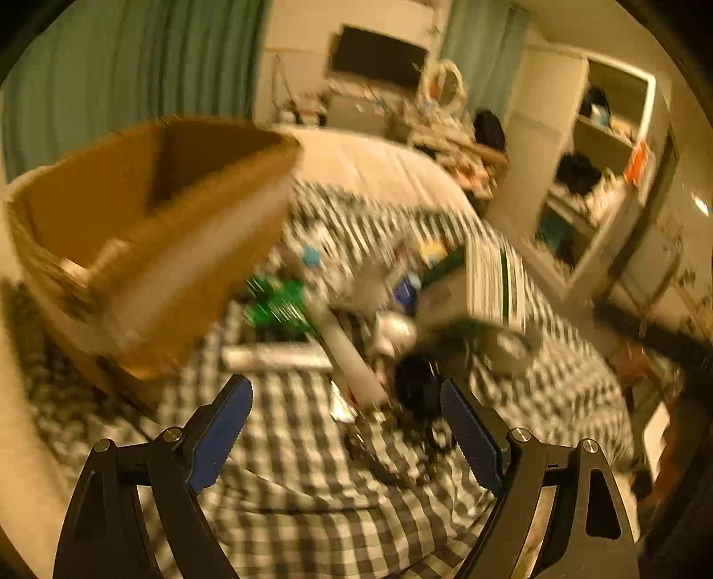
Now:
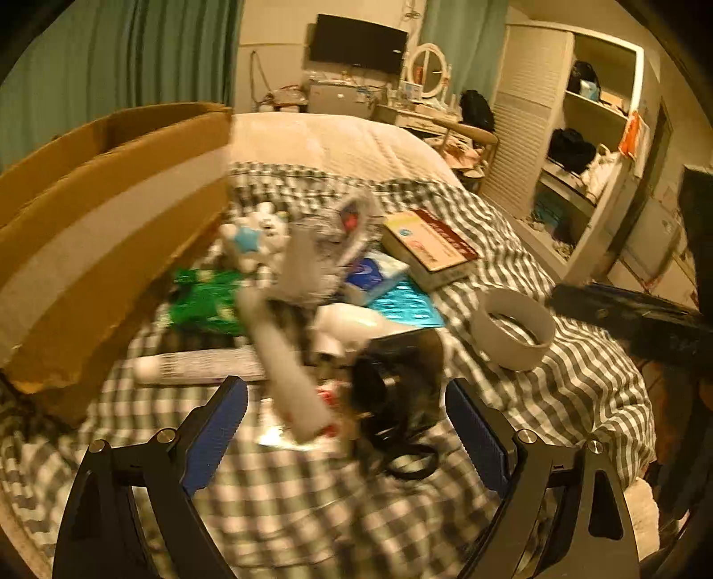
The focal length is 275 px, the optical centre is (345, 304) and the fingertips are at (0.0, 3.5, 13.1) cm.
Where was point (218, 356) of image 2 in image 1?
[294, 349]
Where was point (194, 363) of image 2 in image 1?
[274, 354]
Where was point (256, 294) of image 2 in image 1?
[321, 301]
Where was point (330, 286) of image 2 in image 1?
[383, 301]
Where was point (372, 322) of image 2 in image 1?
[412, 331]
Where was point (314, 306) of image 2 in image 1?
[370, 315]
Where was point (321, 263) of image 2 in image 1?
[378, 286]
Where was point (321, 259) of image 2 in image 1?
[379, 283]
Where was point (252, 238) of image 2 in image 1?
[315, 256]
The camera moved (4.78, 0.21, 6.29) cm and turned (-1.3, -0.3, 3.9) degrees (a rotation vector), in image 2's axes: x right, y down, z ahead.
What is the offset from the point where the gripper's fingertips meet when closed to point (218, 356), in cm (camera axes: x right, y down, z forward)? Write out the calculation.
Same point in image 1: (294, 349)
Lens distortion: too large to triangulate
Depth by eye ≈ 17.2 cm
Right of the camera ≈ -8.7 cm
Down from the camera ≈ 3.5 cm
From the fingertips = (right, down, depth) − fingertips = (-8.7, 3.5, 17.2) − (0.0, 3.5, 13.1) = (-8.7, 0.0, 4.1) cm
Would the fingertips close on that exact spot? no
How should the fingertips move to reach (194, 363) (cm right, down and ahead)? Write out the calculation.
Same point in image 1: (274, 354)
Lens distortion: too large to triangulate
Depth by eye ≈ 16.1 cm
Right of the camera ≈ -10.1 cm
Down from the camera ≈ 3.9 cm
From the fingertips = (right, down, depth) − fingertips = (-10.1, 3.9, 16.1) − (0.0, 3.5, 13.1) = (-10.1, 0.4, 3.0) cm
Would the fingertips close on that exact spot? no
